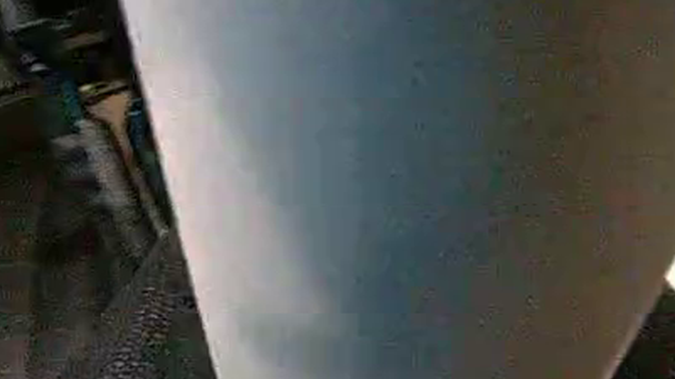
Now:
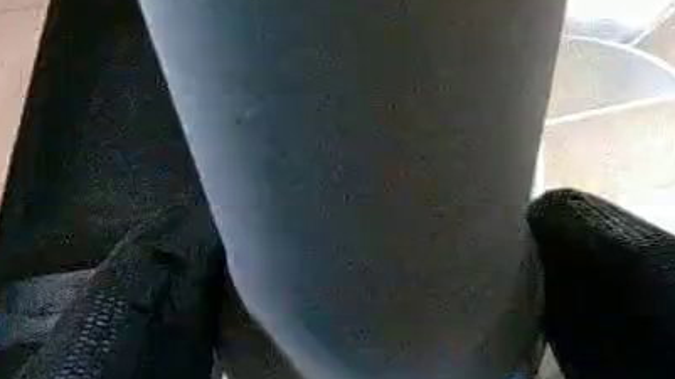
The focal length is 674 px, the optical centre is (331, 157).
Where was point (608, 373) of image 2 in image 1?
on the gripper
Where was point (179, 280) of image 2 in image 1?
on the gripper
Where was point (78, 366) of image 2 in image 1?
on the gripper
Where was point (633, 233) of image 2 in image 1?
on the gripper
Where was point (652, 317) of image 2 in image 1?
on the gripper
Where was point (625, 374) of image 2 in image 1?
on the gripper
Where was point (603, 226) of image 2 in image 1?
on the gripper
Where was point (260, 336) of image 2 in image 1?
on the gripper
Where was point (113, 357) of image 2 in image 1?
on the gripper
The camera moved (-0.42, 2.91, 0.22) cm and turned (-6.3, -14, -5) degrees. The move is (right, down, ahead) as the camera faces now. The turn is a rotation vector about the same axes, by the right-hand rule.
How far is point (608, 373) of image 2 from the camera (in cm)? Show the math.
In image 1: it moves with the camera, so can't triangulate
Depth ≈ 8.2 cm
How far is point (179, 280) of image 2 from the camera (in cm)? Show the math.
In image 1: it moves with the camera, so can't triangulate
Depth ≈ 8.2 cm
